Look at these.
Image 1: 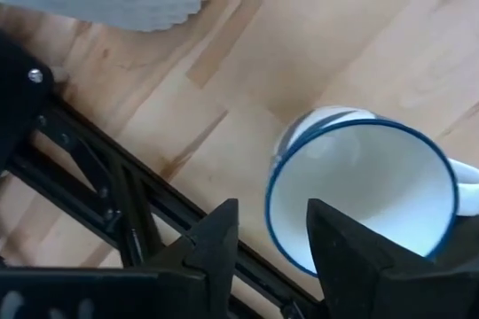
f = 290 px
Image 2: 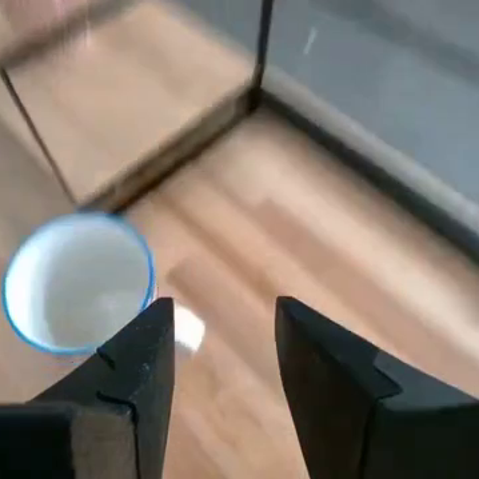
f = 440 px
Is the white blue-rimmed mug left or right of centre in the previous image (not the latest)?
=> right
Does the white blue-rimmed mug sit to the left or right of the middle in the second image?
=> left
